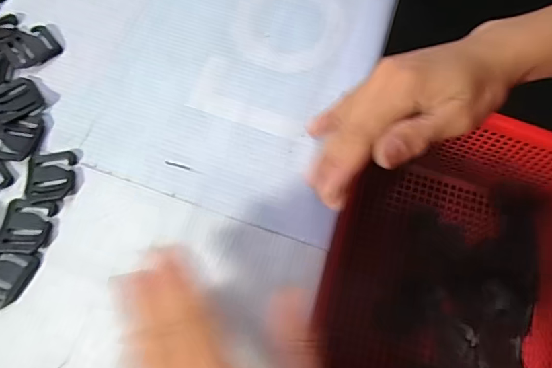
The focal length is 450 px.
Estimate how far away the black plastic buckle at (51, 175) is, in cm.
30.5
